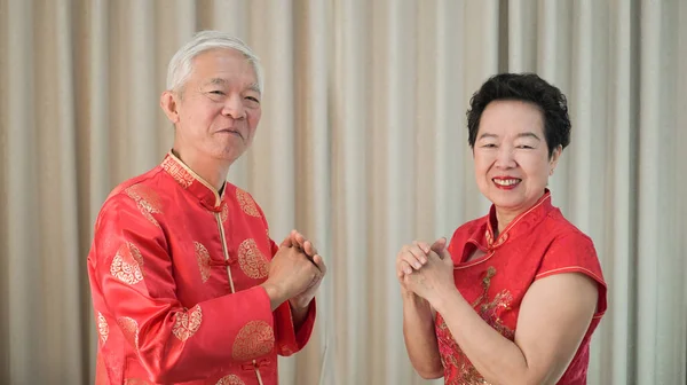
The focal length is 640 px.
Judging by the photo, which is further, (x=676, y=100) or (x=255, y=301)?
(x=676, y=100)

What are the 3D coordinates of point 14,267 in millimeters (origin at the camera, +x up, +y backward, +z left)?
(-308, -2646, 1352)

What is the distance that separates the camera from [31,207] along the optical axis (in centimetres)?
269

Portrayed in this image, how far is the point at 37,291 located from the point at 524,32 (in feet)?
7.98

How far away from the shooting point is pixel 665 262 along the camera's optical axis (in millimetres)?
2982

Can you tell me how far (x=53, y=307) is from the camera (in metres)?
2.71

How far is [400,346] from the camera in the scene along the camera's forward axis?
2949mm

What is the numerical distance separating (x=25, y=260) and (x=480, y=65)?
2.14m

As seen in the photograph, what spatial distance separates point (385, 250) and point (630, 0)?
1.60 m

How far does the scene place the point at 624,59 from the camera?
2.92 m

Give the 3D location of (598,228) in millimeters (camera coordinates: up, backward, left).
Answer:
(-168, -2996, -1185)

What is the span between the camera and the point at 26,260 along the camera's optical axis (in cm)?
266

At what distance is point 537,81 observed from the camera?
63.8 inches

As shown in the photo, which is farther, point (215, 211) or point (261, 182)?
point (261, 182)

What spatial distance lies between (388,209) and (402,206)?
0.22ft

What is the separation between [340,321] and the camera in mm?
2971

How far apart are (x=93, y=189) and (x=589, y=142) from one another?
2.20m

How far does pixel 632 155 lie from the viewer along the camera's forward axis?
9.91 ft

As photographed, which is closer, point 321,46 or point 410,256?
point 410,256

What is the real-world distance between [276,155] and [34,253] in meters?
1.09

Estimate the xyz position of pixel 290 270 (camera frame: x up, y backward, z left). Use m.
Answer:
(-0.19, -1.53, 0.13)
